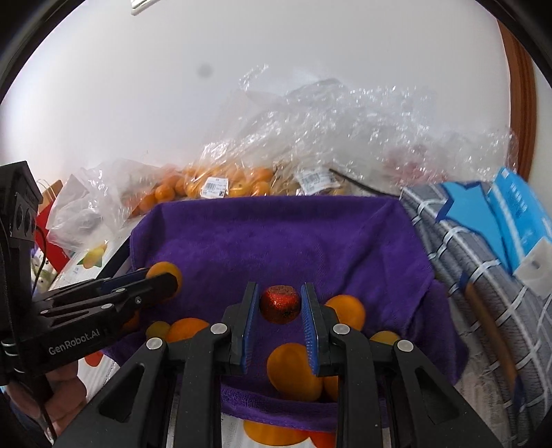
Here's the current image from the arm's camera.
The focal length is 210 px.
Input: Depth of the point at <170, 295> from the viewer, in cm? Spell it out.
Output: fourteen centimetres
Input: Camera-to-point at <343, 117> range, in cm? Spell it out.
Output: twenty-nine centimetres
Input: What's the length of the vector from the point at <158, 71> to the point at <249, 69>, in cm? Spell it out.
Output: twenty-one centimetres
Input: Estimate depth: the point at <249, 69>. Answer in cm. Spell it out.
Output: twenty-nine centimetres
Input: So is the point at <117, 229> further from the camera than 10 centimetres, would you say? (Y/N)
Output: Y
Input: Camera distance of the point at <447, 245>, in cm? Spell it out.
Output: fourteen centimetres
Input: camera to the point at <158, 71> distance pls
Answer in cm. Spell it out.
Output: thirty centimetres
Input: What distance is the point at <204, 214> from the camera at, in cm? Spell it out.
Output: twenty-seven centimetres
